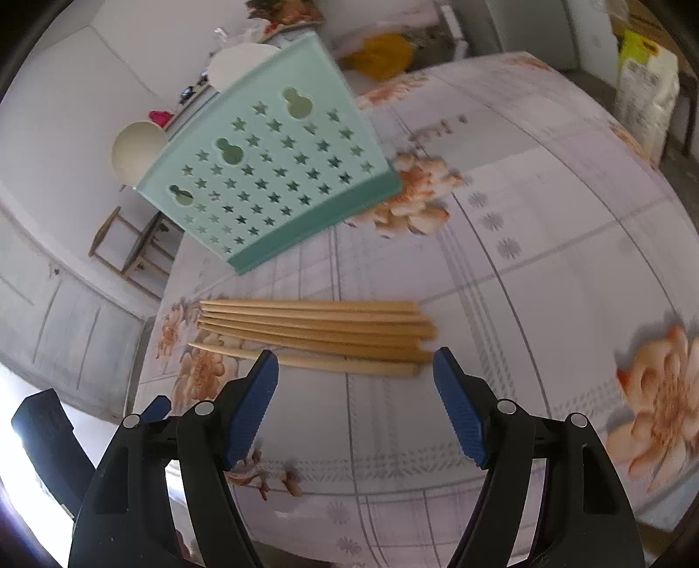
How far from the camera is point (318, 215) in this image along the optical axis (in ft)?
0.746

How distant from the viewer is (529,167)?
0.567 ft

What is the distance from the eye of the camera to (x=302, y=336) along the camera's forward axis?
0.186 m

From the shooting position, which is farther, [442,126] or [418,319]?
[442,126]

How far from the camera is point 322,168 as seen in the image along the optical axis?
0.628 feet

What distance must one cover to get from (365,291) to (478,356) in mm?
89

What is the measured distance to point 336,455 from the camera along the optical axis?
137 mm

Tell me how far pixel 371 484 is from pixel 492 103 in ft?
1.237

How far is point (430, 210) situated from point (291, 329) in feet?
0.455

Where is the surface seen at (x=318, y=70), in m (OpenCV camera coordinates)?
(-0.024, -0.135, 0.128)

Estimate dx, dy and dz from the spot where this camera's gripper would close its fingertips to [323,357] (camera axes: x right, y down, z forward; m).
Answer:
(-0.024, 0.011, 0.046)

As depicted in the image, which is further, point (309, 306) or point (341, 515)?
point (309, 306)

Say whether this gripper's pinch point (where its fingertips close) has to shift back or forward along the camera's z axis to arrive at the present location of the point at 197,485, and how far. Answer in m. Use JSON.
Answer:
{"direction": "back", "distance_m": 0.087}

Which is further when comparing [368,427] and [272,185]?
[272,185]

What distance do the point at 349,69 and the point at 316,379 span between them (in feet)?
5.736

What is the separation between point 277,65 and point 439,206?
15.5 cm

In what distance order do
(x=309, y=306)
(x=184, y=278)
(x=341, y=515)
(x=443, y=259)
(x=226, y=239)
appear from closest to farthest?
1. (x=341, y=515)
2. (x=443, y=259)
3. (x=309, y=306)
4. (x=226, y=239)
5. (x=184, y=278)

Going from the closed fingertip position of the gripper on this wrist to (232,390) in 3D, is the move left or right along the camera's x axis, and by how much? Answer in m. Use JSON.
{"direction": "left", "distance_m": 0.045}

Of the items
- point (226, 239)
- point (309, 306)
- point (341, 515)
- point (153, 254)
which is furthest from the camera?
point (153, 254)

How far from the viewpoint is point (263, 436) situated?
0.164 m

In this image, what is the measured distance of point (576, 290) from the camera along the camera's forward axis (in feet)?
0.385

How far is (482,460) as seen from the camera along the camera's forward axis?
61mm

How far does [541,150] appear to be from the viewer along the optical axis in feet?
0.572

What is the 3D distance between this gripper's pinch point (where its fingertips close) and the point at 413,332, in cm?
3.9

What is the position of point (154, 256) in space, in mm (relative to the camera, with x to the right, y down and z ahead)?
(-1474, -222, 1546)

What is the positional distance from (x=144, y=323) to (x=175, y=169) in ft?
6.885

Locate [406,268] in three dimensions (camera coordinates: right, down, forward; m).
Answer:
(0.033, -0.013, 0.182)
